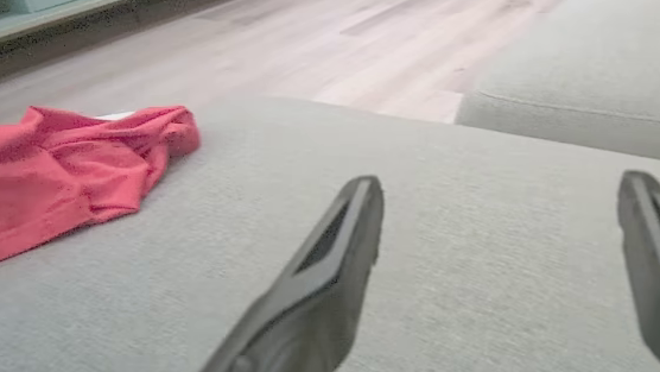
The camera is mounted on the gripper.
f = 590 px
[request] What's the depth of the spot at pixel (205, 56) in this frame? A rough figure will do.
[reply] approximately 207 cm
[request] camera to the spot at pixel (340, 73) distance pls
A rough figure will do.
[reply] approximately 174 cm
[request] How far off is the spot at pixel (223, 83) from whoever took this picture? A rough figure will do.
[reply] approximately 182 cm
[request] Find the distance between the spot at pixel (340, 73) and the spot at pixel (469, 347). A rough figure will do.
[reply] approximately 150 cm
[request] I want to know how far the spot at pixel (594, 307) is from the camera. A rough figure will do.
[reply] approximately 29 cm
